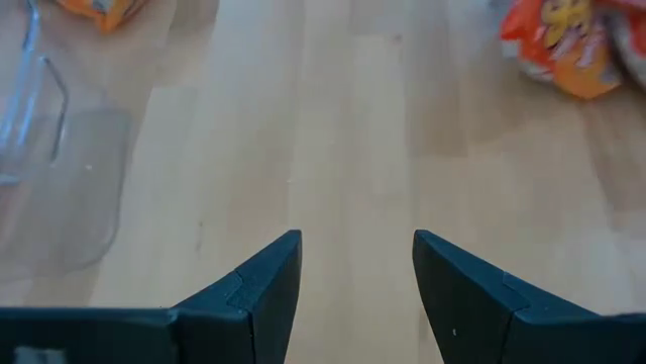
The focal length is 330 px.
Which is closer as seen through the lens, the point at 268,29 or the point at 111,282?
the point at 111,282

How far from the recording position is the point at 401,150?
0.269 m

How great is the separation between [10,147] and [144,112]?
12.3cm

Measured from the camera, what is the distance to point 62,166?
283mm

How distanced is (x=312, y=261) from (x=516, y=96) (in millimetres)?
225

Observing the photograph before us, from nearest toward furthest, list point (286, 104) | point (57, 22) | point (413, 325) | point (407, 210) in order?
point (413, 325) → point (407, 210) → point (286, 104) → point (57, 22)

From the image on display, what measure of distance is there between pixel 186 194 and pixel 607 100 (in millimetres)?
363

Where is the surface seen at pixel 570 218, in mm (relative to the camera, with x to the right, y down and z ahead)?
(181, 25, 239)

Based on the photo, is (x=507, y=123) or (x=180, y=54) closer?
(x=507, y=123)

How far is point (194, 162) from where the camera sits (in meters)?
0.276

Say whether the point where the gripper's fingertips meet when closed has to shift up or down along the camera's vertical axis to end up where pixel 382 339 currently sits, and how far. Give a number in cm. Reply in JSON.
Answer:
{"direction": "down", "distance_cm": 8.3}

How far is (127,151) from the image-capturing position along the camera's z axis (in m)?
0.285

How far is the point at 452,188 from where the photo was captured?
25.4cm

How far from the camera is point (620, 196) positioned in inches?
9.60

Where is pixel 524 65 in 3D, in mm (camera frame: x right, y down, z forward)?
(151, -91, 246)

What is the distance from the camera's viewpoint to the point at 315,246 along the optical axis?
9.56 inches

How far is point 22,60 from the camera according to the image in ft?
1.095

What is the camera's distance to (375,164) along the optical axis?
266 mm

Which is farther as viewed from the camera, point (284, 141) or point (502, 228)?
point (284, 141)

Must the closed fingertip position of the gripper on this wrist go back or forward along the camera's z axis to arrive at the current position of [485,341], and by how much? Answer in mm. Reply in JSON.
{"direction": "back", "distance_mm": 44}

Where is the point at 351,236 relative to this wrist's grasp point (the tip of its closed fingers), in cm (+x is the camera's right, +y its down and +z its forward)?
(0.9, 1.9, 13.4)

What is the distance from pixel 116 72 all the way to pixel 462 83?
33.2cm

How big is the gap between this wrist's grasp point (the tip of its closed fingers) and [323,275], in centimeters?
13.3

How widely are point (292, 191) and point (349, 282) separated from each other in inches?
3.25

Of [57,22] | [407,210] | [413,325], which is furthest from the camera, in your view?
[57,22]

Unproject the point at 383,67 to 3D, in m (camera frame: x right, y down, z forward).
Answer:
(0.053, -0.110, 0.303)

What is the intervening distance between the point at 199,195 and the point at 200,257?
0.165 feet
